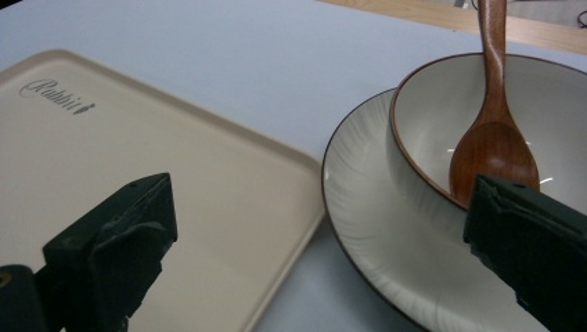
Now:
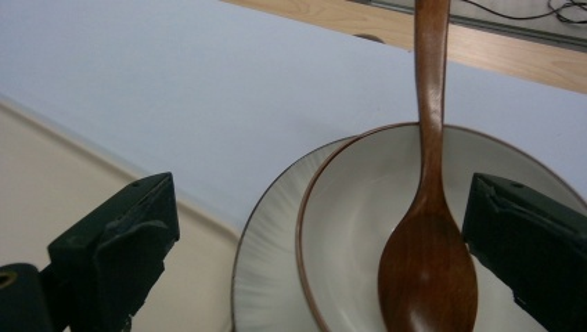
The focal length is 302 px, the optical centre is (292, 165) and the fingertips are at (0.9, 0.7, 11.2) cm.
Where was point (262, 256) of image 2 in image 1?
[340, 173]
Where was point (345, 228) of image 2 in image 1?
[414, 147]
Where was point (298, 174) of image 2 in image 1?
[366, 112]
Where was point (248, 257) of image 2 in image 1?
[332, 170]
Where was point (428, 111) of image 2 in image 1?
[491, 45]
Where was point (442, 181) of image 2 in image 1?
[505, 95]
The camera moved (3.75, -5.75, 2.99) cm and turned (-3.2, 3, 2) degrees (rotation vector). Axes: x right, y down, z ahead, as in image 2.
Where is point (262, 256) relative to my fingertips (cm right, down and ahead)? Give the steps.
Match in image 1: (340, 173)
Lens distortion: small
Corrected for the turn = (340, 173) rotated by (3.2, -3, -2) degrees = (324, 155)
Shift in y = 155 − 256 = -101 px
Pixels from centre = 155 − 165 = -10 px
Depth = (focal length × move down − pixels from centre × move ahead) ÷ shift = (302 × (-5.75) − (-10) × 2.99) ÷ (-101) = (-1736.5 − (-29.9)) ÷ (-101) = -1706.6 ÷ (-101) = 16.9 cm
Right of the camera = (x − centre x) × depth ÷ focal length = (262 − 292) × 16.9 ÷ 302 = -1.7 cm
Down from the camera = (y − centre y) × depth ÷ focal length = (256 − 165) × 16.9 ÷ 302 = 5.1 cm
Offset = (right, down, depth) − fingertips = (-1.7, 5.1, 16.9) − (0.9, 0.7, 11.2) = (-2.6, 4.4, 5.7) cm
Would closing now pinch that exact spot? no
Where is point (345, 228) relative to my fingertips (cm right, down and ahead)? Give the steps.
Match in image 1: (414, 147)
Lens distortion: small
Corrected for the turn = (414, 147) rotated by (3.2, -3, -2) degrees = (396, 127)
Shift in y = 127 − 228 = -101 px
Pixels from centre = 127 − 165 = -38 px
Depth = (focal length × move down − pixels from centre × move ahead) ÷ shift = (302 × (-5.75) − (-38) × 2.99) ÷ (-101) = (-1736.5 − (-113.62)) ÷ (-101) = -1622.88 ÷ (-101) = 16.1 cm
Right of the camera = (x − centre x) × depth ÷ focal length = (345 − 292) × 16.1 ÷ 302 = 2.8 cm
Down from the camera = (y − centre y) × depth ÷ focal length = (228 − 165) × 16.1 ÷ 302 = 3.4 cm
Offset = (right, down, depth) − fingertips = (2.8, 3.4, 16.1) − (0.9, 0.7, 11.2) = (1.9, 2.7, 4.9) cm
Would closing now pinch that exact spot? no
